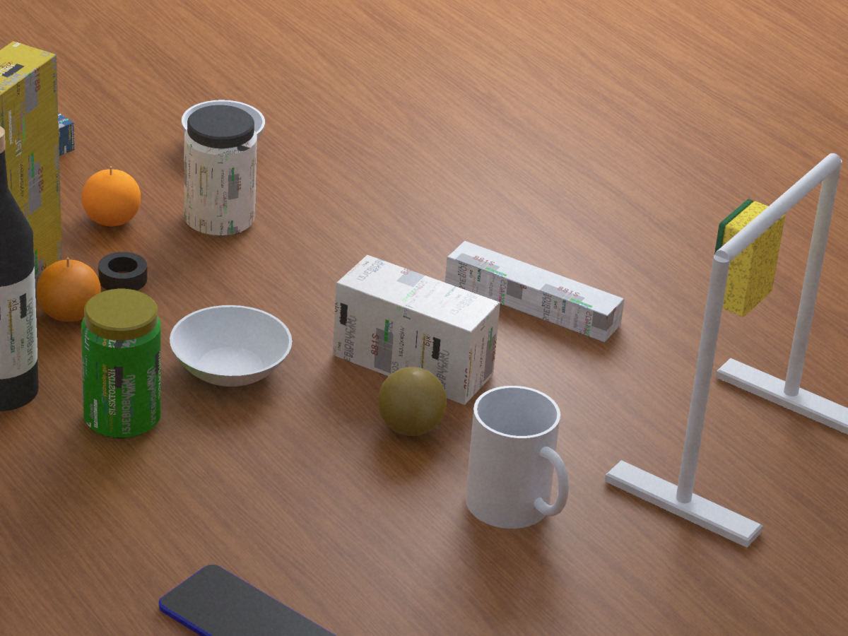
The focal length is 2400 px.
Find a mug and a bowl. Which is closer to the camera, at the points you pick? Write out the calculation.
Mug: pixel (514, 458), depth: about 224.9 cm
Bowl: pixel (230, 344), depth: about 250.8 cm
Comparison: 224.9 < 250.8
Answer: mug
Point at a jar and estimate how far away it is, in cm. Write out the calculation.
Pixel: (220, 170)
Opposite edges: (218, 236), (221, 105)
Size in the image = sqrt((221 - 218)^2 + (236 - 105)^2) = 131 px
Physical size: about 14.6 cm
Depth = focal length * physical size / size in the image = 2400 * 14.6 / 131 = 267.5 cm
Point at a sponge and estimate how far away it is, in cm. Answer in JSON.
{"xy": [751, 261], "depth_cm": 224.1}
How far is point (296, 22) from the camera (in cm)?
311.8
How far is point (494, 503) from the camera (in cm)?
228.4
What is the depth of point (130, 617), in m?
2.161
